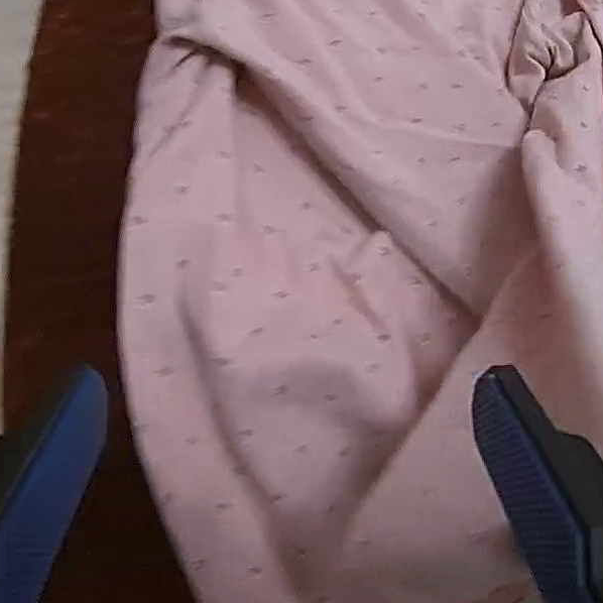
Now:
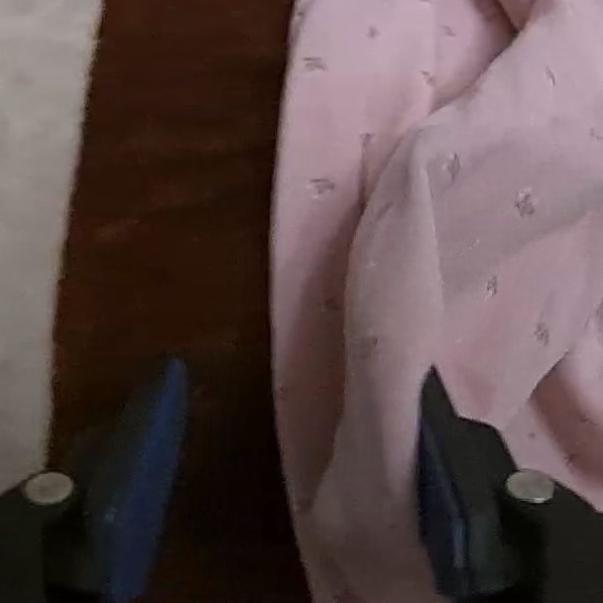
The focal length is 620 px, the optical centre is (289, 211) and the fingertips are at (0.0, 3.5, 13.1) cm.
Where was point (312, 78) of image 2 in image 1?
[138, 230]
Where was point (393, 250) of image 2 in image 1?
[204, 331]
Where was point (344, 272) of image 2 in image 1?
[173, 349]
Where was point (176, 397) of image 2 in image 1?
[74, 429]
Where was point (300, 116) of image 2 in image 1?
[132, 256]
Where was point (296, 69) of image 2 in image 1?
[128, 225]
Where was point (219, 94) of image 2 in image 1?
[88, 244]
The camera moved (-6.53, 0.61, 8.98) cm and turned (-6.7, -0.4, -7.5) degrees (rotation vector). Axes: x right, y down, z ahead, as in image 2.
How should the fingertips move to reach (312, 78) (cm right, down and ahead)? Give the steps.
Match in image 1: (138, 230)
Lens distortion: small
With the camera's turn undone = (138, 230) rotated by (6.7, 0.4, 7.5) degrees = (145, 138)
Shift in x = 145 - 312 = -167 px
Pixels from centre = 145 - 289 = -144 px
Depth = (focal length * move right - pixels from centre * move ahead) / shift = (620 * (-6.53) - (-144) * 8.98) / (-167) = (-4048.6 - (-1293.12)) / (-167) = -2755.48 / (-167) = 16.5 cm
Right of the camera = (x - centre x) * depth / focal length = (312 - 289) * 16.5 / 620 = 0.6 cm
Down from the camera = (y - centre y) * depth / focal length = (78 - 211) * 16.5 / 620 = -3.5 cm
From the fingertips = (right, down, depth) - fingertips = (0.6, -3.5, 16.5) - (0.0, 3.5, 13.1) = (0.6, -7.0, 3.4) cm
Is that point where the fingertips would close? no
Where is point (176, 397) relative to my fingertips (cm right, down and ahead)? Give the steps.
Match in image 1: (74, 429)
Lens distortion: too large to triangulate
Depth ≈ 11.1 cm
Right of the camera ≈ -2.1 cm
Down from the camera ≈ 3.5 cm
From the fingertips = (right, down, depth) - fingertips = (-2.1, 3.5, 11.1) - (0.0, 3.5, 13.1) = (-2.1, 0.0, -2.0) cm
Is that point where the fingertips would close? maybe
